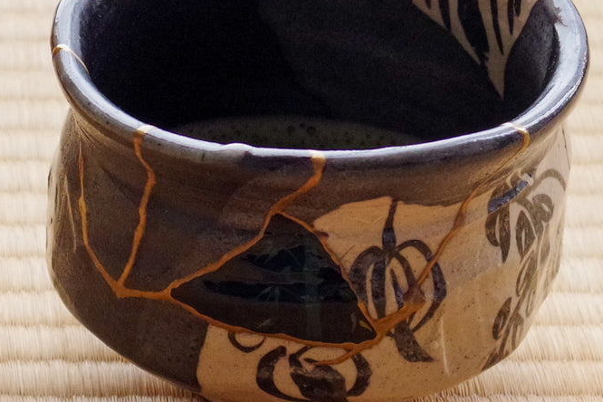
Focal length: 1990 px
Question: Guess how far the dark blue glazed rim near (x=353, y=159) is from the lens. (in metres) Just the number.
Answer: 0.414

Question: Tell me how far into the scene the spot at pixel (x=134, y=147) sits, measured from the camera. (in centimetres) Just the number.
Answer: 42.5

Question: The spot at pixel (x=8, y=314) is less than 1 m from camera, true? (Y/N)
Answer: Y

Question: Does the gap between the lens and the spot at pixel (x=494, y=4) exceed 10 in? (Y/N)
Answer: Y

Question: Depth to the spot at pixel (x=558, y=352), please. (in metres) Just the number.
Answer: 0.526

